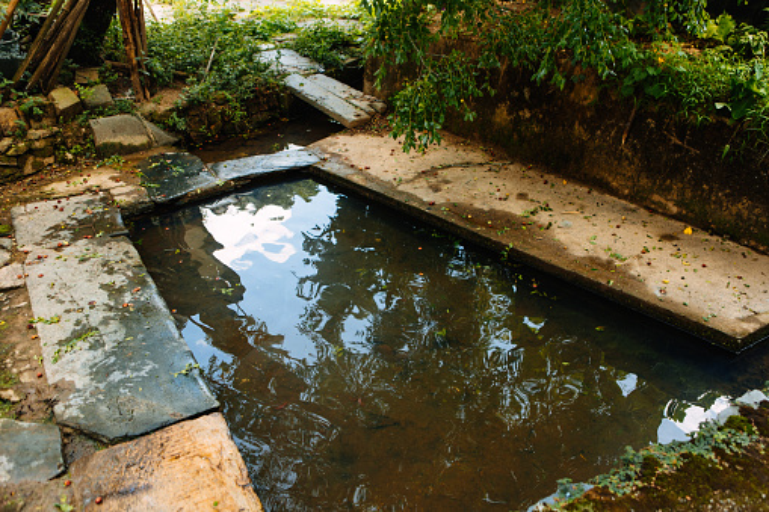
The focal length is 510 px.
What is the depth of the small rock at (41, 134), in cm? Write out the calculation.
Edges: (26, 134), (53, 134)
True size ≈ 28.6 cm
Apparent size = 53 - 26 = 27 px
Distance = focal length * true size / apparent size = 510 * 28.6 / 27 = 540.2 cm
